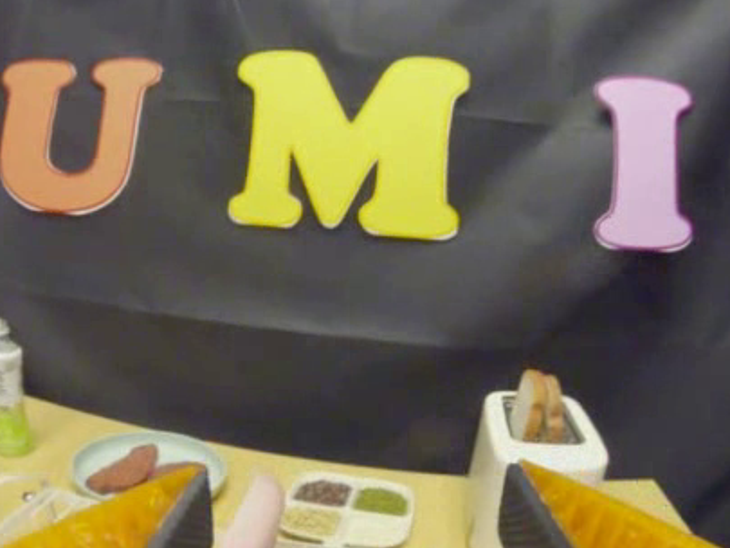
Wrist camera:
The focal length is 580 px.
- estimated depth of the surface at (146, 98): 84.2cm
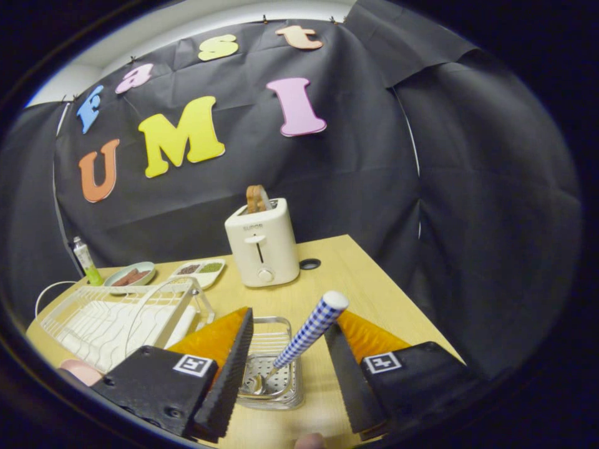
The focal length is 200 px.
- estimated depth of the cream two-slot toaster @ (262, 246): 35.4cm
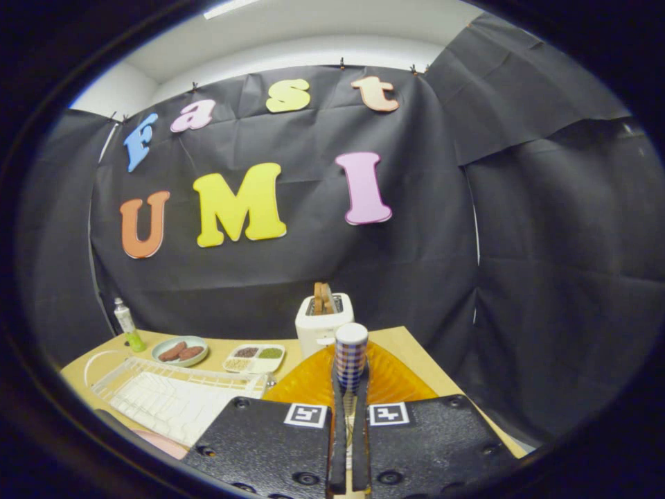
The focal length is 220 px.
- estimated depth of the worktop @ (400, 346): 51.7cm
